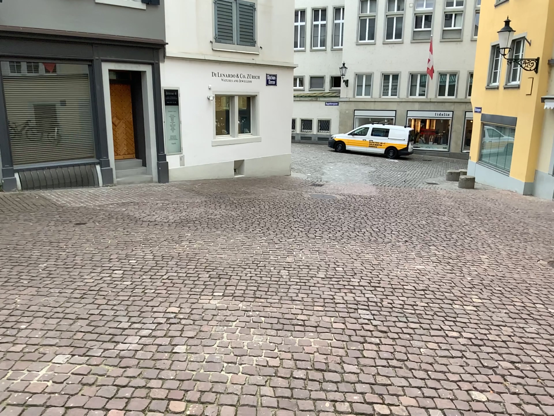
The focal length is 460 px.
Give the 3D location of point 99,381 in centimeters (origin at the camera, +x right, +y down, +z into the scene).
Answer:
(-102, 102, 273)

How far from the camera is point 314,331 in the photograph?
11.8ft

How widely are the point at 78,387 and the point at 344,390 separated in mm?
1562

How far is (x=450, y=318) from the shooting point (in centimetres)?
411

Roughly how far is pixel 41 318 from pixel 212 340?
1414 mm

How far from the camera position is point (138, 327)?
3.53m

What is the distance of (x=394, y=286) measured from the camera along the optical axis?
4.97 metres

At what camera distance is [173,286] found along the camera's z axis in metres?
4.64

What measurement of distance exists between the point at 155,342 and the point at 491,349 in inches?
99.1

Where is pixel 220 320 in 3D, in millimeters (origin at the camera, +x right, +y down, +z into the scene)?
(-416, 905, 3715)

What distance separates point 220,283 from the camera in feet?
15.7

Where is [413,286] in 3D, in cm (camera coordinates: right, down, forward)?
(153, 84, 500)

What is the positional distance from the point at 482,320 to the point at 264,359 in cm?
217

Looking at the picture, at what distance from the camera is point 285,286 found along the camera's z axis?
4.82 m

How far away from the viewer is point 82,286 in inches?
179

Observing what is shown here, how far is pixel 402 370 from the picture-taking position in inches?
122

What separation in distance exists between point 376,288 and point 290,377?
2.21 meters
